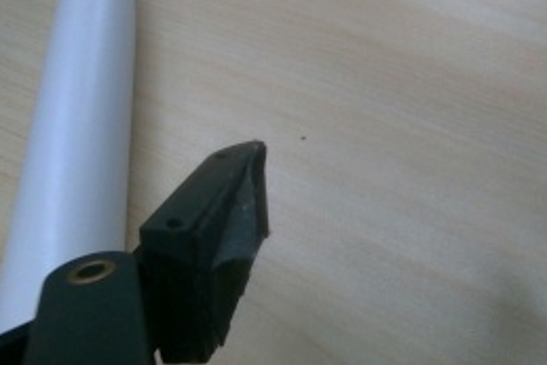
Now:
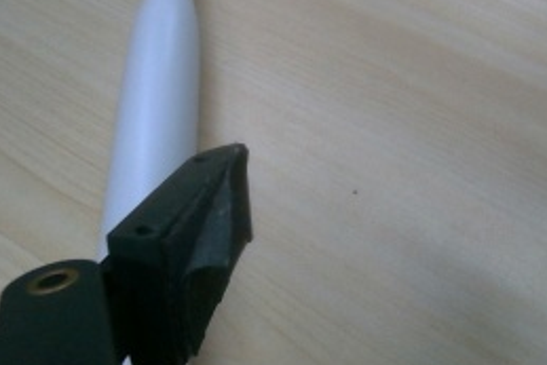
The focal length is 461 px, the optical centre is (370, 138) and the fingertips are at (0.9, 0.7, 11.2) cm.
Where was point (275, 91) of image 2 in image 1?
[217, 51]
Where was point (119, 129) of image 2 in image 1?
[43, 97]
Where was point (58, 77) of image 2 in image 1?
out of view
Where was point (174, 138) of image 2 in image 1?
[107, 103]
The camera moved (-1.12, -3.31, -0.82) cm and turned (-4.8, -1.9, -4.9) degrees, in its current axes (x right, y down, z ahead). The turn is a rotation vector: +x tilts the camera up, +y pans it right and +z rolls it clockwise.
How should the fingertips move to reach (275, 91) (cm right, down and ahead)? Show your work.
In image 1: (217, 51)
Lens distortion: small
With the camera's turn undone = (217, 51) rotated by (4.8, 1.9, 4.9) degrees = (241, -1)
Parallax in y = -1 - 91 = -92 px
Pixels from centre = -1 - 138 = -139 px
Depth = (focal length * move down - pixels from centre * move ahead) / parallax = (461 * (-3.31) - (-139) * (-0.82)) / (-92) = (-1525.91 - 113.98) / (-92) = -1639.89 / (-92) = 17.8 cm
Right of the camera = (x - centre x) * depth / focal length = (275 - 370) * 17.8 / 461 = -3.7 cm
Down from the camera = (y - centre y) * depth / focal length = (91 - 138) * 17.8 / 461 = -1.8 cm
From the fingertips = (right, down, depth) - fingertips = (-3.7, -1.8, 17.8) - (0.9, 0.7, 11.2) = (-4.6, -2.5, 6.6) cm
Would closing now pinch that exact spot? no
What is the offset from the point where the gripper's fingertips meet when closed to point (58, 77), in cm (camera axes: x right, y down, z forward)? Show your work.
In image 1: out of view, so can't triangulate
Depth ~ 18.0 cm
Right of the camera ~ -12.4 cm
Down from the camera ~ -2.4 cm
From the fingertips = (right, down, depth) - fingertips = (-12.4, -2.4, 18.0) - (0.9, 0.7, 11.2) = (-13.3, -3.1, 6.8) cm
Would closing now pinch that exact spot? no
